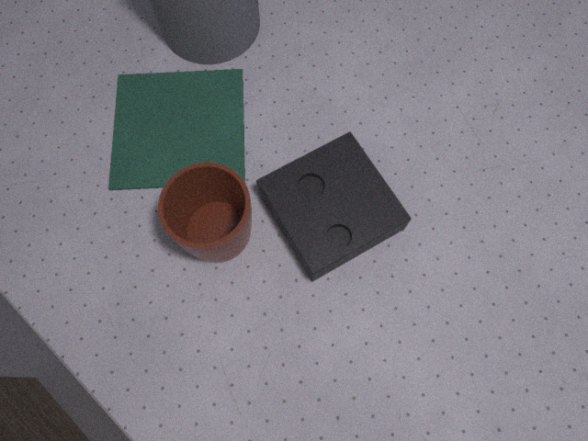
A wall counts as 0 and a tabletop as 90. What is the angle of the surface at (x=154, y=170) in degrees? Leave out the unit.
90
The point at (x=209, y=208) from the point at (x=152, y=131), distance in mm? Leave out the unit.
80
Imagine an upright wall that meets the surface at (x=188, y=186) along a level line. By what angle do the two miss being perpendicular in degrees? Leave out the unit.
86
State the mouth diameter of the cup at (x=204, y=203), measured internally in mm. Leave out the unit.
51
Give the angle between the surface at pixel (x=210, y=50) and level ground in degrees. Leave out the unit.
90
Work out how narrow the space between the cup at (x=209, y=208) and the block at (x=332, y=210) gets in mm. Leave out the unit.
13
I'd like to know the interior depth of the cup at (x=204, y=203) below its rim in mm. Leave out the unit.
50
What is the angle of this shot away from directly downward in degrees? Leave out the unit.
19
